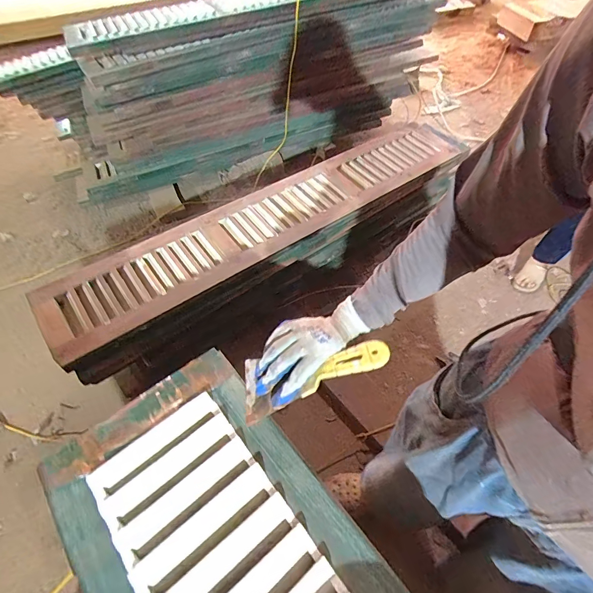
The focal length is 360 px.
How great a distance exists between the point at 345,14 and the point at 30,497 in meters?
2.39

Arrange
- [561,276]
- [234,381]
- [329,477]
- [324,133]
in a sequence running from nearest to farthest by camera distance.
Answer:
[234,381]
[329,477]
[561,276]
[324,133]

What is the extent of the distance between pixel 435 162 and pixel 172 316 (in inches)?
45.57

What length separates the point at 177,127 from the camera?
5.576 ft

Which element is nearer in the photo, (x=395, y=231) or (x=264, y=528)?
(x=264, y=528)

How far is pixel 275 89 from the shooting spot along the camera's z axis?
182.1 centimetres

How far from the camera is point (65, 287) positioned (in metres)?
1.00

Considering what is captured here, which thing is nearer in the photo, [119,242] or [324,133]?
[119,242]

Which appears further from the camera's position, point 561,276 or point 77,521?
point 561,276

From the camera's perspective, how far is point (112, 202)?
180.7cm

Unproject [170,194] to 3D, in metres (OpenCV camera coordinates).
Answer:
(-0.660, -0.536, 1.877)

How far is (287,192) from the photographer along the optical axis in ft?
4.12

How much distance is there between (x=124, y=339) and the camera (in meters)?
0.95

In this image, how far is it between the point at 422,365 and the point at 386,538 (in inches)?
23.53

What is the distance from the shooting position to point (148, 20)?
54.61 inches

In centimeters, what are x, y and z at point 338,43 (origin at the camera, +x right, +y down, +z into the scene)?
(21.5, -131.1, 185.2)

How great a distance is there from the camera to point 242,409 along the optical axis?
50.5 cm

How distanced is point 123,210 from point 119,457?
5.502ft

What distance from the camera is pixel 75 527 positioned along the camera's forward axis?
42.2 cm

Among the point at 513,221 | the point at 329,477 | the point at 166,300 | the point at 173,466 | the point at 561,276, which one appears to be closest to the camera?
the point at 513,221

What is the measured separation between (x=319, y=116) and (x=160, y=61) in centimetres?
88.1

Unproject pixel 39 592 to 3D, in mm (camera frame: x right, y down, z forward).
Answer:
(-695, 802, 967)

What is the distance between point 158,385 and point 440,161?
1.37 metres
